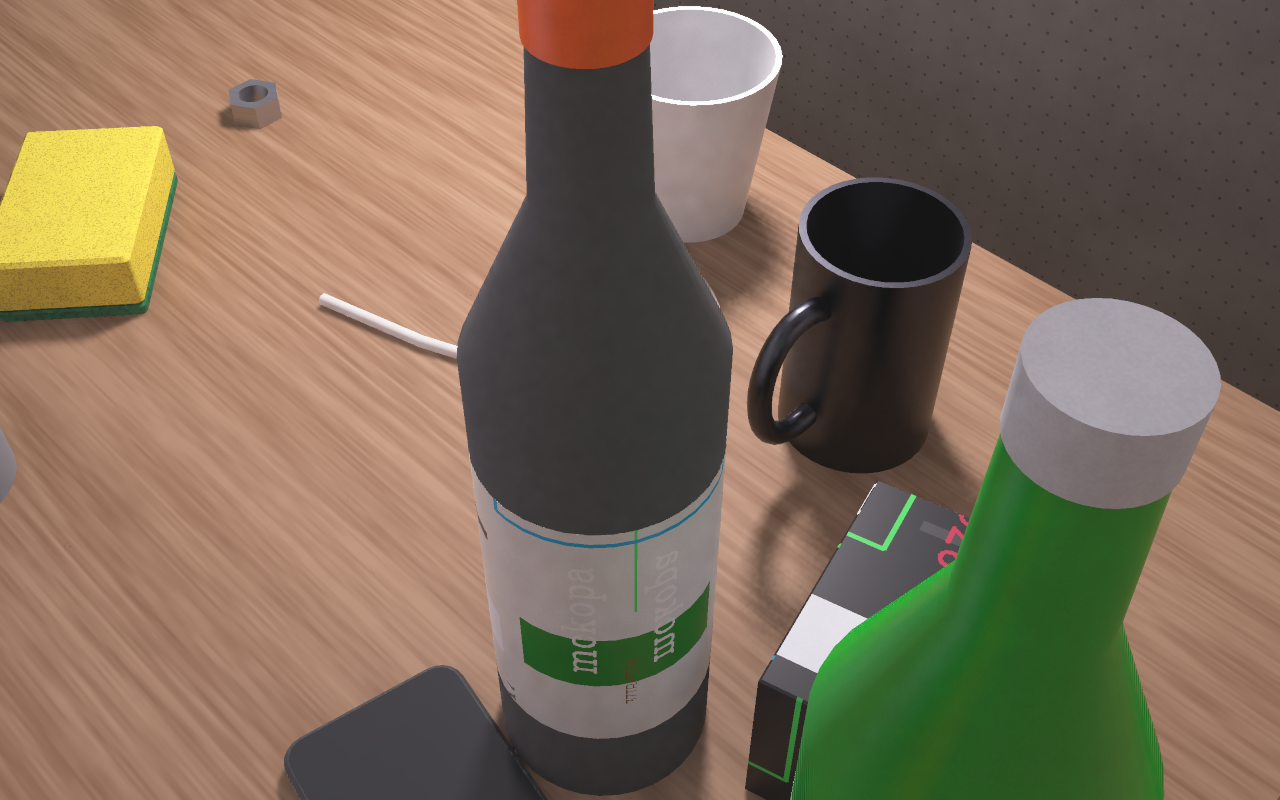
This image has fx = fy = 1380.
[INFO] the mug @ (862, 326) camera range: 0.530 m
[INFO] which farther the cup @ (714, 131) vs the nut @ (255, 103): the nut
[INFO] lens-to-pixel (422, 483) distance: 0.587 m
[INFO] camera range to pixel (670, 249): 0.346 m
